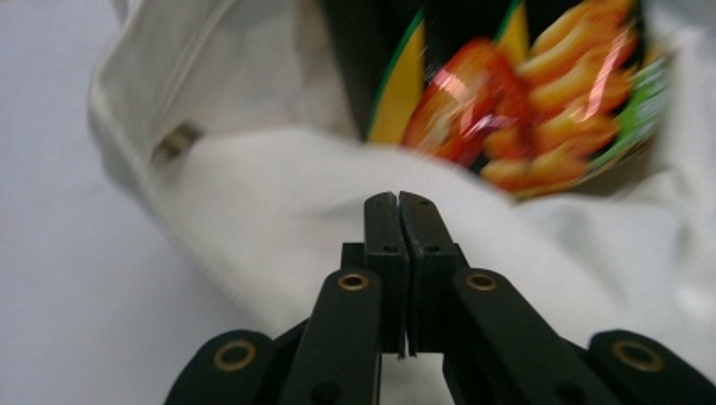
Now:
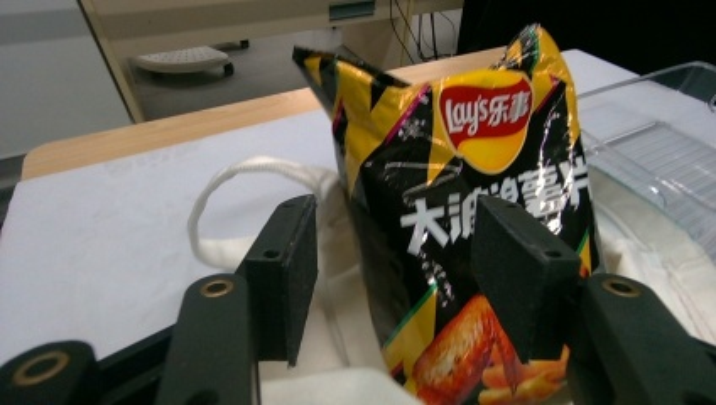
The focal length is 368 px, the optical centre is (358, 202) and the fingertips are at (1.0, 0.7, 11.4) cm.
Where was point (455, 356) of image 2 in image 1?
[449, 117]
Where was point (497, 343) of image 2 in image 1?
[508, 98]
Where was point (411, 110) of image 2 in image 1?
out of view
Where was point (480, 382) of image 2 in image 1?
[483, 150]
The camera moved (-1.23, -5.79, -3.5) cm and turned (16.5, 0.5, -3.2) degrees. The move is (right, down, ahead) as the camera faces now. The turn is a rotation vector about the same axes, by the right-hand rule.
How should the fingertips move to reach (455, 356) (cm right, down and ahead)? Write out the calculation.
Match in image 1: (449, 117)
Lens distortion: small
With the camera's turn undone = (449, 117) rotated by (-16.5, -0.5, 3.2) degrees = (445, 229)
Shift in y = 229 − 356 = -127 px
Pixels from centre = 229 − 202 = 27 px
Depth = (focal length × move down − pixels from centre × move ahead) ÷ shift = (368 × (-5.79) − 27 × (-3.5)) ÷ (-127) = (-2130.72 − (-94.5)) ÷ (-127) = -2036.22 ÷ (-127) = 16.0 cm
Right of the camera = (x − centre x) × depth ÷ focal length = (455 − 358) × 16.0 ÷ 368 = 4.2 cm
Down from the camera = (y − centre y) × depth ÷ focal length = (356 − 202) × 16.0 ÷ 368 = 6.7 cm
From the fingertips = (right, down, depth) − fingertips = (4.2, 6.7, 16.0) − (1.0, 0.7, 11.4) = (3.2, 6.0, 4.6) cm
Between the fingers? no
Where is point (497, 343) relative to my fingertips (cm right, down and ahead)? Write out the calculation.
Match in image 1: (508, 98)
Lens distortion: small
With the camera's turn undone = (508, 98) rotated by (-16.5, -0.5, 3.2) degrees = (502, 215)
Shift in y = 215 − 343 = -128 px
Pixels from centre = 215 − 202 = 13 px
Depth = (focal length × move down − pixels from centre × move ahead) ÷ shift = (368 × (-5.79) − 13 × (-3.5)) ÷ (-128) = (-2130.72 − (-45.5)) ÷ (-128) = -2085.22 ÷ (-128) = 16.3 cm
Right of the camera = (x − centre x) × depth ÷ focal length = (497 − 358) × 16.3 ÷ 368 = 6.2 cm
Down from the camera = (y − centre y) × depth ÷ focal length = (343 − 202) × 16.3 ÷ 368 = 6.2 cm
From the fingertips = (right, down, depth) − fingertips = (6.2, 6.2, 16.3) − (1.0, 0.7, 11.4) = (5.2, 5.5, 4.9) cm
Between the fingers? no
